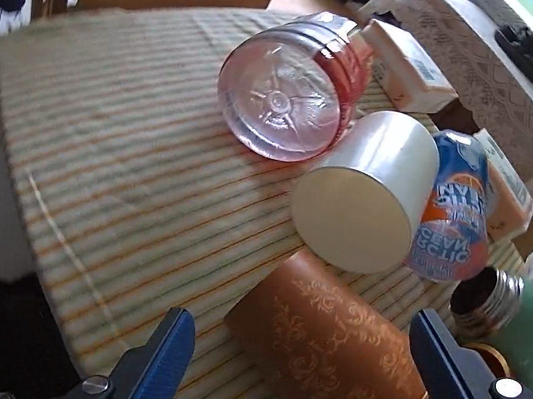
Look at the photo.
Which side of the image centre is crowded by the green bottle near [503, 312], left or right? right
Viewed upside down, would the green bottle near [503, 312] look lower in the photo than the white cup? no
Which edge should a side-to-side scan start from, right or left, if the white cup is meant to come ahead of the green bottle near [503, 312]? left
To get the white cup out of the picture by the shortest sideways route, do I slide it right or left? right
